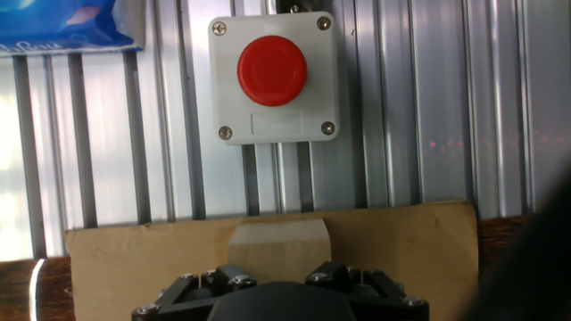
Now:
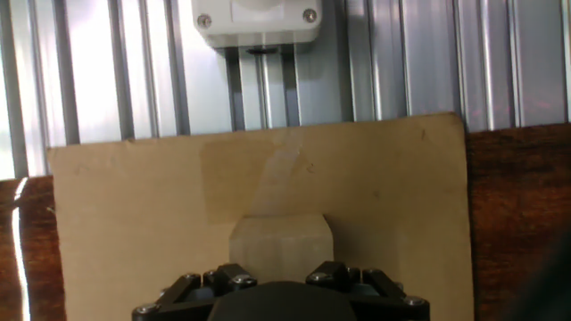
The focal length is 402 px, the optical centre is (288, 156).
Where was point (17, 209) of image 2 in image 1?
[34, 289]
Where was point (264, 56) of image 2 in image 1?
[279, 143]
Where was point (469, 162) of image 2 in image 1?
[480, 248]
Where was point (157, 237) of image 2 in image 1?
out of view
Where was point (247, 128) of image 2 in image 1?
[261, 210]
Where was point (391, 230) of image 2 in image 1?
out of view
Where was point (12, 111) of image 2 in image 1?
[30, 193]
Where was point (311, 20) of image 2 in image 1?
[329, 132]
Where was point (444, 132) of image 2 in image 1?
[456, 219]
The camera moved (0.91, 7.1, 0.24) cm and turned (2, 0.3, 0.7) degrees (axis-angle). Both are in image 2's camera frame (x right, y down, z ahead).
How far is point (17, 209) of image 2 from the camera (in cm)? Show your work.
Same point in image 1: (34, 289)
Lens distortion: small
Without the rotation = (34, 289) rotated by (-2, -0.3, -0.7) degrees = (30, 308)
Shift in y = 308 - 209 = 99 px
Pixels from centre = 308 - 156 = 152 px
Depth = (focal length * move down - pixels from centre * move ahead) / shift = (402 * 7.1 - 152 * 0.24) / 99 = (2854.2 - 36.48) / 99 = 2817.72 / 99 = 28.5 cm
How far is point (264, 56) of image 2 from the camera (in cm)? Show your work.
Same point in image 1: (279, 143)
Lens distortion: small
Without the rotation = (279, 143) rotated by (-2, -0.3, -0.7) degrees = (277, 157)
Shift in y = 157 - 56 = 101 px
Pixels from centre = 157 - 156 = 1 px
Depth = (focal length * move down - pixels from centre * move ahead) / shift = (402 * 7.1 - 1 * 0.24) / 101 = (2854.2 - 0.24) / 101 = 2853.96 / 101 = 28.3 cm
